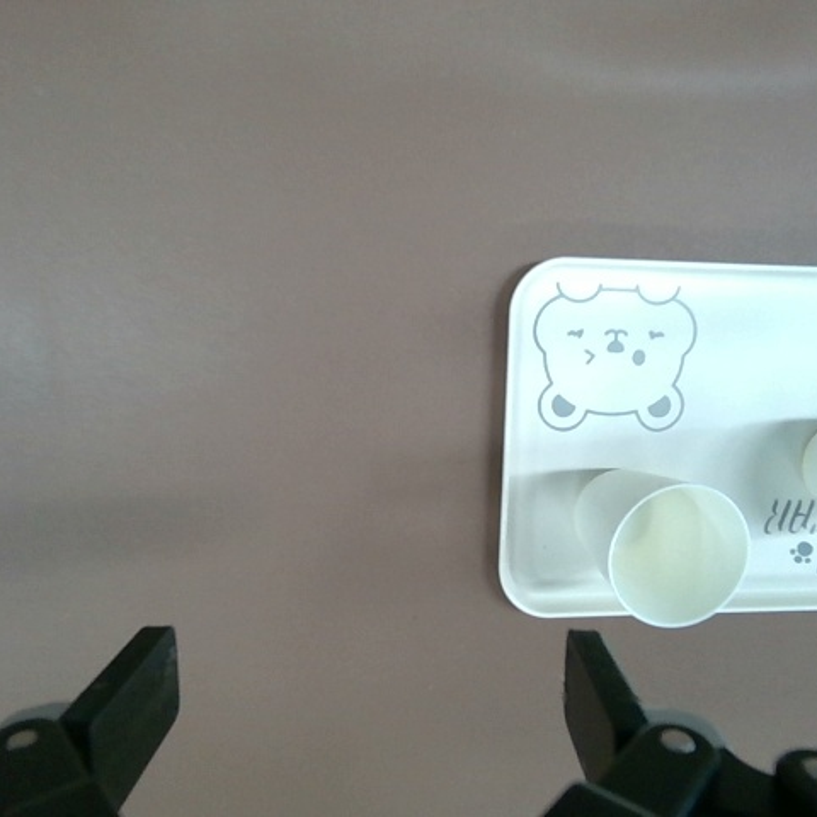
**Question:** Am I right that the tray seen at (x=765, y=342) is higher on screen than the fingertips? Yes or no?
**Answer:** yes

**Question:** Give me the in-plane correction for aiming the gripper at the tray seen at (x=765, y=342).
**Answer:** right: 23.2 cm; up: 8.6 cm

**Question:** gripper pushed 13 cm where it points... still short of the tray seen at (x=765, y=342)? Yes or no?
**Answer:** yes

